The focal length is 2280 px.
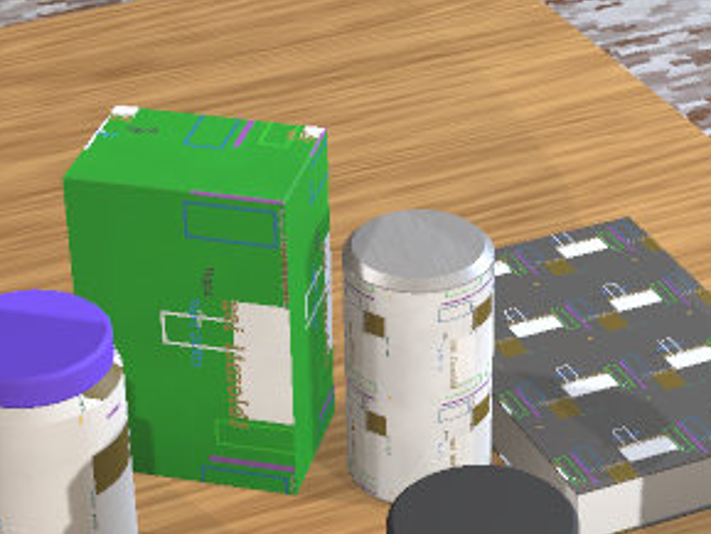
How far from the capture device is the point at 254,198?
0.96 m

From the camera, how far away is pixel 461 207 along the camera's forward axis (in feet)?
4.12

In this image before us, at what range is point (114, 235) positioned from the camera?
985mm

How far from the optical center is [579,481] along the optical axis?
39.01 inches

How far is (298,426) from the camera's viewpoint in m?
1.02

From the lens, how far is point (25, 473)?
0.92m

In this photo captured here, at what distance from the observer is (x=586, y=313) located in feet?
3.63

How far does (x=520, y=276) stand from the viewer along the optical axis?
1.14 m
